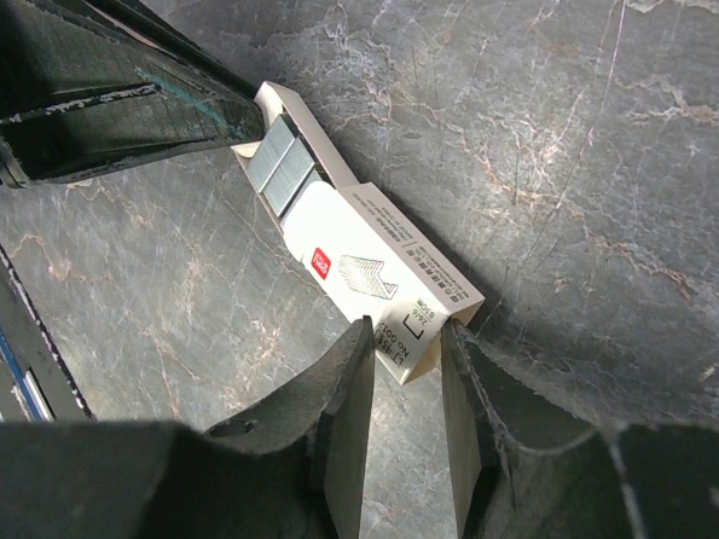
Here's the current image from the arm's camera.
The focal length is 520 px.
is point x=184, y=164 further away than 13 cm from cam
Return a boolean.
True
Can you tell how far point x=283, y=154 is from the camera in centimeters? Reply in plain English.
17.9 cm or so.
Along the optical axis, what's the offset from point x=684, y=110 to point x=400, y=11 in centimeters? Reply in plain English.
Point x=400, y=11 sits 4.9 cm further back.
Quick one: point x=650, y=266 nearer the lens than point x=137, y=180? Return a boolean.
True
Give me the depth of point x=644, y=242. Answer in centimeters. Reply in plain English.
Point x=644, y=242 sits about 11.8 cm away.
